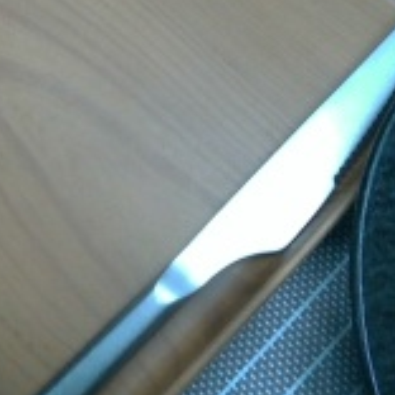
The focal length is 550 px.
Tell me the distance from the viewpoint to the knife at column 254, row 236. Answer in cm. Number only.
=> 16.4
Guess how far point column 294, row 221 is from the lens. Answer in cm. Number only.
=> 16.6
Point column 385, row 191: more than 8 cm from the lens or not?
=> yes
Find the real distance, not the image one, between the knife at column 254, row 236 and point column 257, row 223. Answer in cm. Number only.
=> 0.4
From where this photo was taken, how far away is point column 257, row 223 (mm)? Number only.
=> 165
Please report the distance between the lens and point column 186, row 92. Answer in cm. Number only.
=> 17.9
